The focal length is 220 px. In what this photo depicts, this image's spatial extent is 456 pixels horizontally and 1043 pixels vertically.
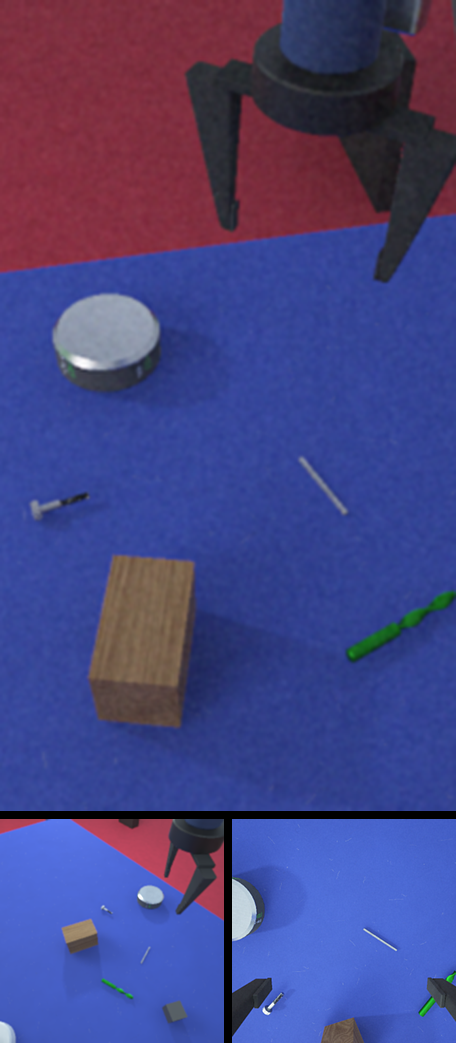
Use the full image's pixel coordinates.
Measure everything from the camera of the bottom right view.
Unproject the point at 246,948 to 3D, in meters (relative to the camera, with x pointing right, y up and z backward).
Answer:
(-0.146, -0.027, -0.333)

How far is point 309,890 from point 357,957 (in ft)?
0.397

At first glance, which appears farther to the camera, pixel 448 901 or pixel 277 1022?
pixel 277 1022

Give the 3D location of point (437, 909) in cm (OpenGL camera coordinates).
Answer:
(13.3, 3.0, -30.3)

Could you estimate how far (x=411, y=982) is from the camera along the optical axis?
32.9 centimetres

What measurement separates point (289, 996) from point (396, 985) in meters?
0.168

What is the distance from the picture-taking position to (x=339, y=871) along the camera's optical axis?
0.300m

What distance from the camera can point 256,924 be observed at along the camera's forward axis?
0.298 meters

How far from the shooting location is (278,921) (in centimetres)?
32.1

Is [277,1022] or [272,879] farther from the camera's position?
[277,1022]

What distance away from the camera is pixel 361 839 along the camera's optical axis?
0.289 meters

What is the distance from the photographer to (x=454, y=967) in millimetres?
320

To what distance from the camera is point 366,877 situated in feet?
0.983

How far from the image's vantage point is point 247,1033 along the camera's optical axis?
0.365m

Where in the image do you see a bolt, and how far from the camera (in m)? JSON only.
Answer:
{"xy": [269, 1008], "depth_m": 0.341}

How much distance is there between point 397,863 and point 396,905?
5.6 centimetres

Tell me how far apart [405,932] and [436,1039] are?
0.187 meters
